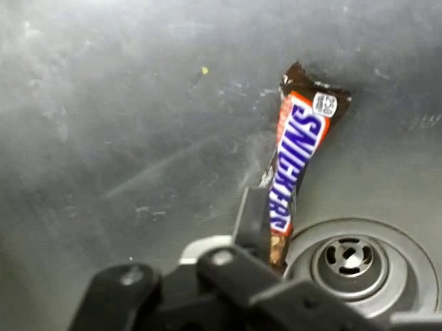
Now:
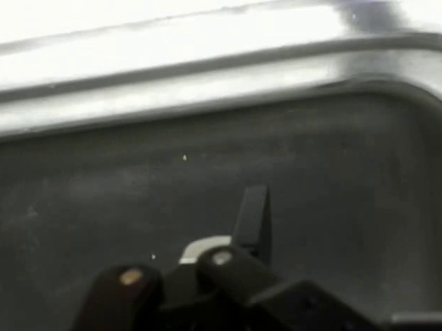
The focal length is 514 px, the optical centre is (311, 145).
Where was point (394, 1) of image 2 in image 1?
out of view
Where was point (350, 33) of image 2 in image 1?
out of view
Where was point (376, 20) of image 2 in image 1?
out of view
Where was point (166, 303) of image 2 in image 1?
on the gripper
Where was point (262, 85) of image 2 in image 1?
out of view
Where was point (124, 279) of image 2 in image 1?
on the gripper
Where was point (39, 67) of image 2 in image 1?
out of view
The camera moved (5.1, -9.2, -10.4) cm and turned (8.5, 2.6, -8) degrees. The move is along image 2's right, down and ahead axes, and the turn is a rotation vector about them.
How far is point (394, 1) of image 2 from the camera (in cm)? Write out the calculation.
In image 1: out of view, so can't triangulate
Depth by eye ~ 22.4 cm
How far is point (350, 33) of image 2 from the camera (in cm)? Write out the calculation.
In image 1: out of view, so can't triangulate
Depth by eye ~ 22.7 cm
